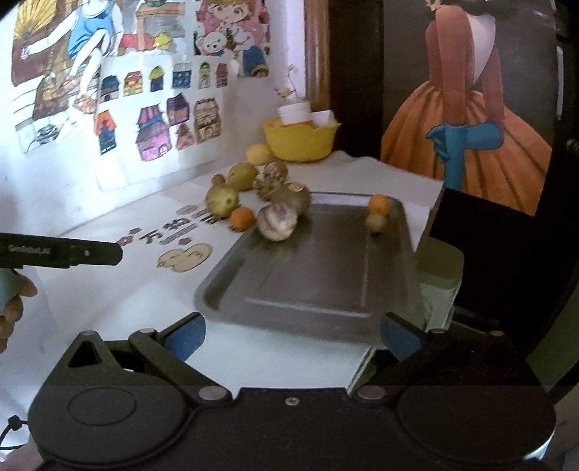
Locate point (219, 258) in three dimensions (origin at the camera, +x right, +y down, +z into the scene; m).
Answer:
(-0.086, 0.010, 0.312)

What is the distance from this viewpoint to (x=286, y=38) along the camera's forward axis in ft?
2.06

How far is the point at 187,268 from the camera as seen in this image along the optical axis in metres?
0.30

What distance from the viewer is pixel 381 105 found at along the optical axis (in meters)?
0.78

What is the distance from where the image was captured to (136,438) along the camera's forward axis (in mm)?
35

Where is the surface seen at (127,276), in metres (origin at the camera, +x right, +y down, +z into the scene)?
(-0.198, 0.031, 0.280)

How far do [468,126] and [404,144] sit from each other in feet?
0.77

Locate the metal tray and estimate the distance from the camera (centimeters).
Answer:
(311, 290), 26.1 centimeters

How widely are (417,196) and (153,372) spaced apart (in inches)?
20.55

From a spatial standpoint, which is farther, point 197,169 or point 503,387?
point 197,169

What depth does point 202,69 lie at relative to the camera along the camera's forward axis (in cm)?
47.5

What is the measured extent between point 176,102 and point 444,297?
82.9cm

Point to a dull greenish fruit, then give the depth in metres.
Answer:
(375,221), 0.334 metres

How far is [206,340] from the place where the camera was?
0.21m

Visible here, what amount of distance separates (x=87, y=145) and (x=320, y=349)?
1.606 ft

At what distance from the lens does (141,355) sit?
0.07 metres

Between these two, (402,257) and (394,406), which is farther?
(402,257)

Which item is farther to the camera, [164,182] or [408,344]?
[164,182]

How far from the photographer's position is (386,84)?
73.1 centimetres
